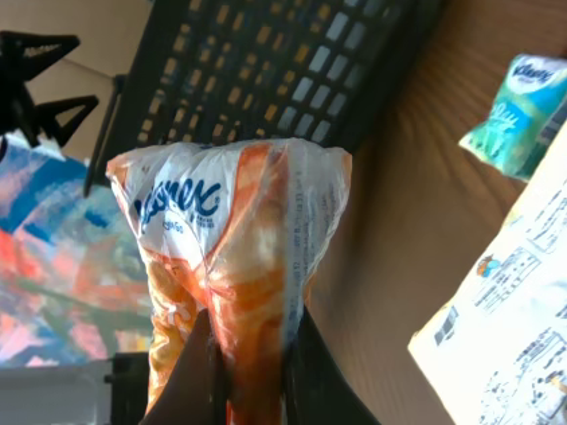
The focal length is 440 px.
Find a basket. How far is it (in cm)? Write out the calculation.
Pixel: (290, 22)
Opposite edges: (131, 66), (434, 19)
Size in pixels = √((434 - 131)² + (66 - 19)²) = 307 px
Actual size ≈ 31.5 cm
Distance = focal length · actual size / size in pixels = 440 · 31.5 / 307 = 45.1 cm
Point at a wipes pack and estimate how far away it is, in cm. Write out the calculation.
Pixel: (544, 86)
Opposite edges: (491, 165), (559, 60)
Size in pixels = √((559 - 491)² + (165 - 60)²) = 125 px
Actual size ≈ 7.3 cm
Distance = focal length · actual size / size in pixels = 440 · 7.3 / 125 = 25.7 cm
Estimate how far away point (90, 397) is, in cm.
48.1
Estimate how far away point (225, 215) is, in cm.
7.4
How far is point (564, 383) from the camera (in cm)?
17.7
